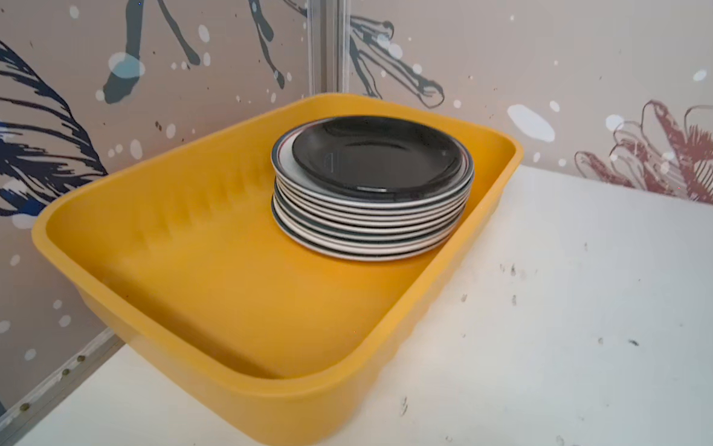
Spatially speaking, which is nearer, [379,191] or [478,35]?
[379,191]

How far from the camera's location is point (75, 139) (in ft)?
0.954

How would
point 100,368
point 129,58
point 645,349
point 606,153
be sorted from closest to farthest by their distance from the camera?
point 100,368, point 645,349, point 129,58, point 606,153

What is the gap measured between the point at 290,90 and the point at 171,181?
0.232 m

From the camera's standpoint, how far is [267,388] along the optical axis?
16.7 cm

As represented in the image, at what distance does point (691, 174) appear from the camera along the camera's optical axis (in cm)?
46.7

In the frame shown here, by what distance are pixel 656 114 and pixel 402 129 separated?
0.971 ft

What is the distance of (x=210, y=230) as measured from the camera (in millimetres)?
373

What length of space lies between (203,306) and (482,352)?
202 millimetres

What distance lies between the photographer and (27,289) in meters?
0.279

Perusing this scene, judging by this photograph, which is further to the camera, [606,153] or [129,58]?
[606,153]

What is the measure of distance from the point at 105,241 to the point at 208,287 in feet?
0.265

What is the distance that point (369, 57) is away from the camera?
0.557m

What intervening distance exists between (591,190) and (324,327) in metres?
0.368

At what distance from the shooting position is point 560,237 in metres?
0.396

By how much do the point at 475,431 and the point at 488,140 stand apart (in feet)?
0.874

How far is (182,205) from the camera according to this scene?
35.9 cm

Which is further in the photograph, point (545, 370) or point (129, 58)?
point (129, 58)

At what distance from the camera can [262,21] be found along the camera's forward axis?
44.7cm

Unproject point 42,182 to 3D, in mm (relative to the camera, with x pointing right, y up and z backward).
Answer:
(-211, 25, -276)

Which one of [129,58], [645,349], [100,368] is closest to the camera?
[100,368]

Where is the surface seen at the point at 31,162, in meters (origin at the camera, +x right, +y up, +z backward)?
(-0.211, 0.037, -0.267)

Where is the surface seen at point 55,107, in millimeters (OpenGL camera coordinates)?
(-199, 71, -274)
